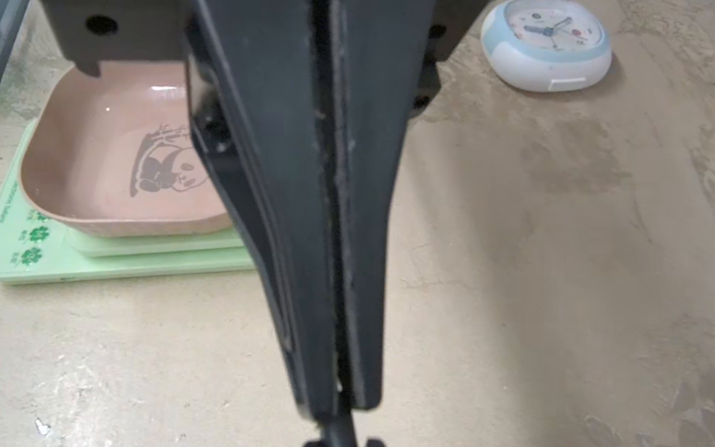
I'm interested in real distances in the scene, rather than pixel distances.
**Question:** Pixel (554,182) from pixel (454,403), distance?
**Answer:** Roughly 180mm.

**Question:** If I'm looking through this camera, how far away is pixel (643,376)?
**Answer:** Roughly 293mm.

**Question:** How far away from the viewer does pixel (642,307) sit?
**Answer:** Roughly 318mm.

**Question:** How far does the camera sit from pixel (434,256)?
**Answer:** Roughly 331mm.

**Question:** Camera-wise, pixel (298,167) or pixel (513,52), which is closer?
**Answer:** Pixel (298,167).

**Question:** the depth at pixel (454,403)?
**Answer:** Roughly 279mm.

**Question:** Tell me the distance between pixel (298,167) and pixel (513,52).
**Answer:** Roughly 374mm.

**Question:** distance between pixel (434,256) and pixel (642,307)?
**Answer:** Roughly 132mm.

